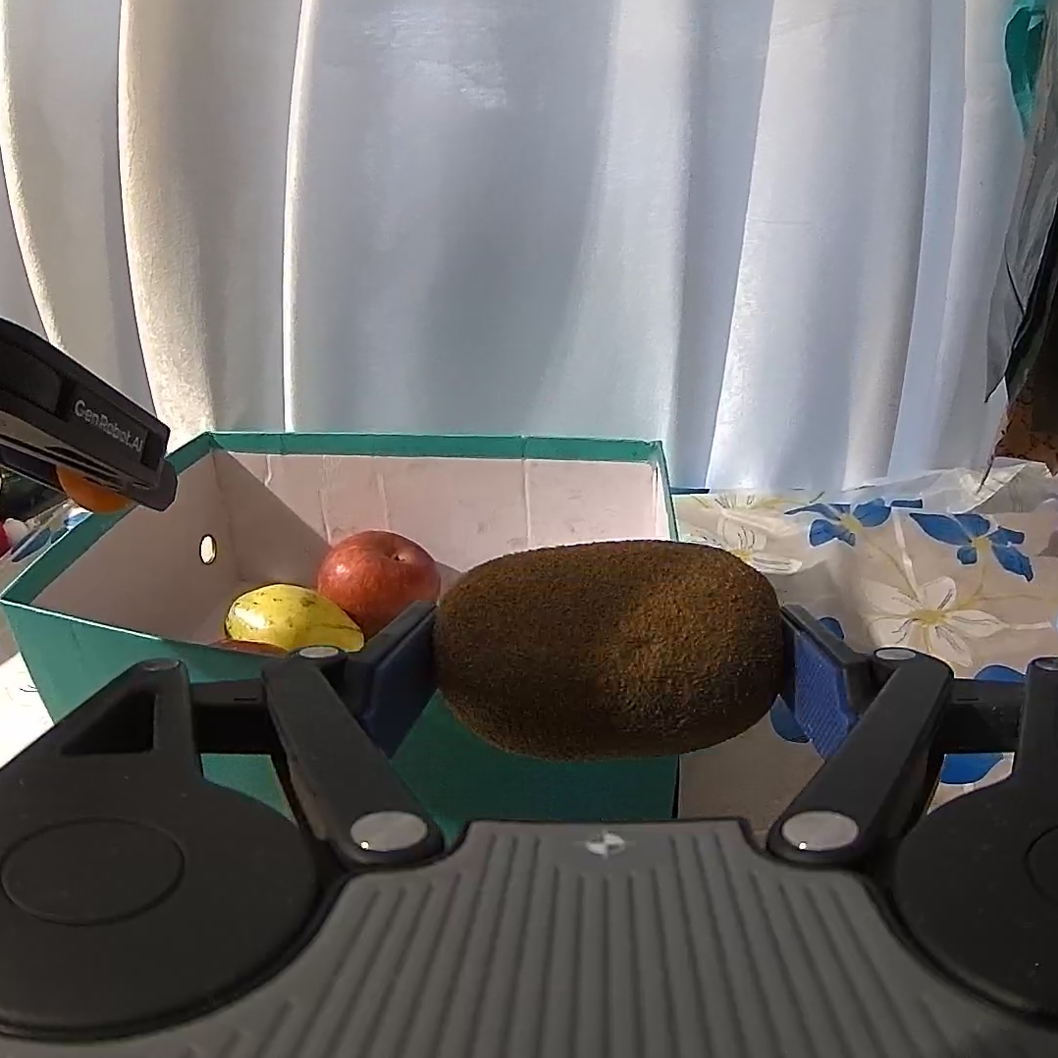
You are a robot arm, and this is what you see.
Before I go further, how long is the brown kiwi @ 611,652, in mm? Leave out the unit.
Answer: 59
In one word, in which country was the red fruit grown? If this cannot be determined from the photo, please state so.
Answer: Unknown
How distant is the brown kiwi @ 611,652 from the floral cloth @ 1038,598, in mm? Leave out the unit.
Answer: 442
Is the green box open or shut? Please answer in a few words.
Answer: It is open.
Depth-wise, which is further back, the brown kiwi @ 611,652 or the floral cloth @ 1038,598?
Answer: floral cloth
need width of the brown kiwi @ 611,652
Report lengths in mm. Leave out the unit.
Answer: 38
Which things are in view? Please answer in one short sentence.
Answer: A gripper holding a kiwi, a green box containing fruit, a second gripper, a white curtain and a floral cloth are in view.
